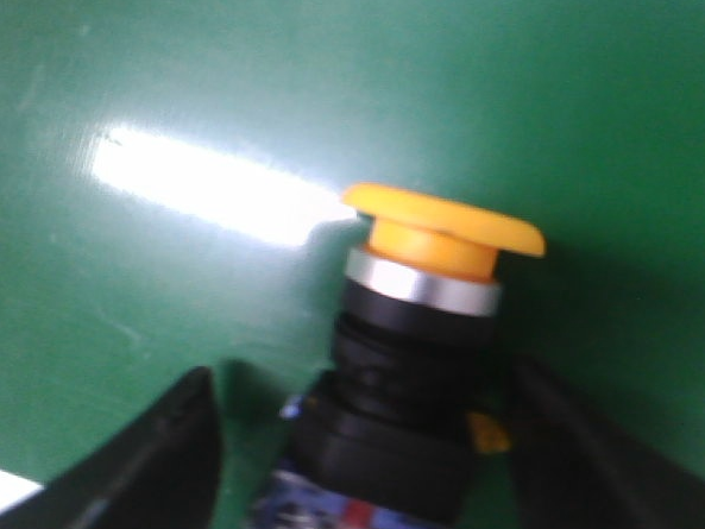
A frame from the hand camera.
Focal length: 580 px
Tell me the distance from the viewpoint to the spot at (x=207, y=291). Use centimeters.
I'd say 13.4 cm.
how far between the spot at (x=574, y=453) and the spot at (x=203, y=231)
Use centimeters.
Roughly 8.9 cm.
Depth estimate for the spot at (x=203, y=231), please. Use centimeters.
Around 13.4 cm.
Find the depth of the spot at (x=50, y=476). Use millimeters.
Close to 138 mm.
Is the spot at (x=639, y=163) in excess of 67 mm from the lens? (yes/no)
yes
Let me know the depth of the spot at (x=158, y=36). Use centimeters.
About 13.4 cm.
